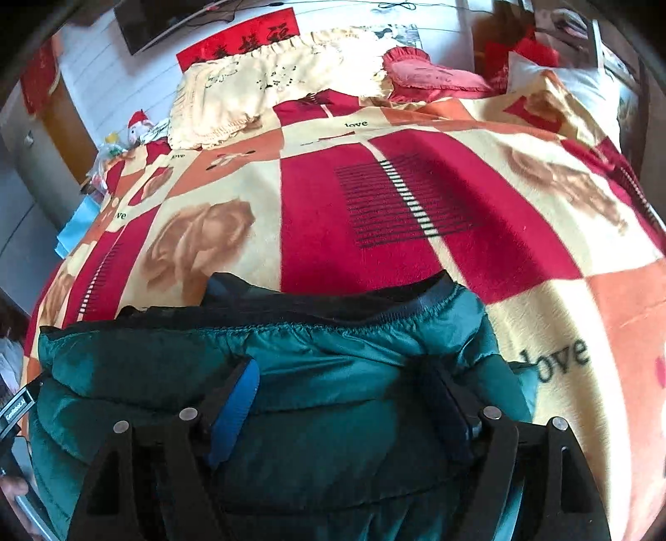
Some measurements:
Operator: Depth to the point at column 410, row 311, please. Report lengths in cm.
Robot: 11.7 cm
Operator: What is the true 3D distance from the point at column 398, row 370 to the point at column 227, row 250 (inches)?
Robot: 8.5 in
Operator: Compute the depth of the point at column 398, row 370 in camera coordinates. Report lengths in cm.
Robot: 12.1 cm
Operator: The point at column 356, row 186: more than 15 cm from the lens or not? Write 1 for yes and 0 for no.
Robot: 1
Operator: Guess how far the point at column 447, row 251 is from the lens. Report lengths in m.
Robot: 0.196 m
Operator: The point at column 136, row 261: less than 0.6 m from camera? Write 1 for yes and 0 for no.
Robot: 1
